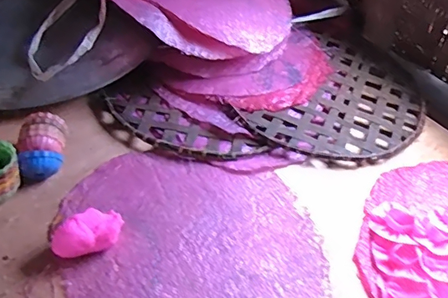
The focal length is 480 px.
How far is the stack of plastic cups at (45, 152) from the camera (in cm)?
68.2
